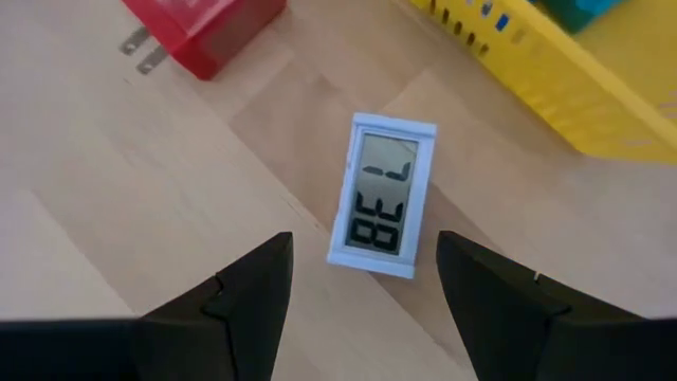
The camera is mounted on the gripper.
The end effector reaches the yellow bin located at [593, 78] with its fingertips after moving 6.1cm to the right, 5.1cm up and 0.3cm forward.
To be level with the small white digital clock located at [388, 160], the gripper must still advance 3.9cm.
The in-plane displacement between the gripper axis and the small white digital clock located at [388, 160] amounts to 1.0cm to the right and 1.7cm up.
